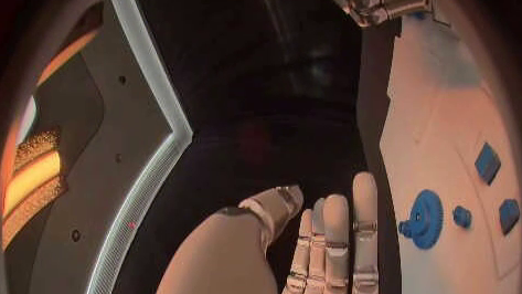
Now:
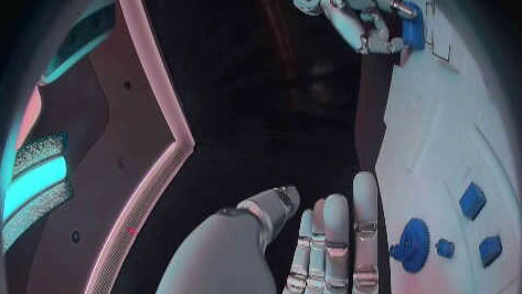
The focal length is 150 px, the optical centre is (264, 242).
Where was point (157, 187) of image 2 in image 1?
[156, 179]
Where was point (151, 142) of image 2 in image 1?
[148, 134]
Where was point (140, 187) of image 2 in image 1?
[139, 181]
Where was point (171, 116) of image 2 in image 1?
[168, 107]
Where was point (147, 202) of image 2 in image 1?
[146, 196]
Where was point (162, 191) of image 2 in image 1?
[161, 184]
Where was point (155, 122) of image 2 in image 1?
[151, 114]
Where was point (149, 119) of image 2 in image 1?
[145, 112]
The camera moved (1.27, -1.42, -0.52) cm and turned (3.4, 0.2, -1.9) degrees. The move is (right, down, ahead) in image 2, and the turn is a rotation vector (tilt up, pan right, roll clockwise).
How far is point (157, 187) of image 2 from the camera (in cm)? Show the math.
Match in image 1: (156, 179)
Lens distortion: too large to triangulate
Depth by eye ≈ 113.3 cm
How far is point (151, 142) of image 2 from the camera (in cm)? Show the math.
Match in image 1: (148, 134)
Lens distortion: too large to triangulate
Depth by eye ≈ 93.8 cm
